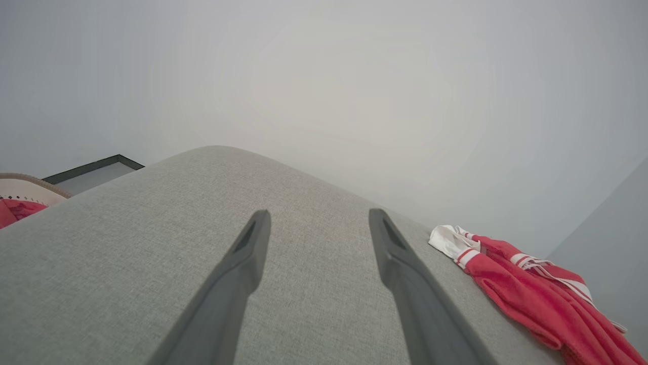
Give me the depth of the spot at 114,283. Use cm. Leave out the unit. 19.1
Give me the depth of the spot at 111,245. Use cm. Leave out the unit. 21.7
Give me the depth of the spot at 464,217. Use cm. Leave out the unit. 67.9
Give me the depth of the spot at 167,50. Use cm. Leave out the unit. 60.6
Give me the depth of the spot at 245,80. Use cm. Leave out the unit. 60.5
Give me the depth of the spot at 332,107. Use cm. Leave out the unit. 60.2
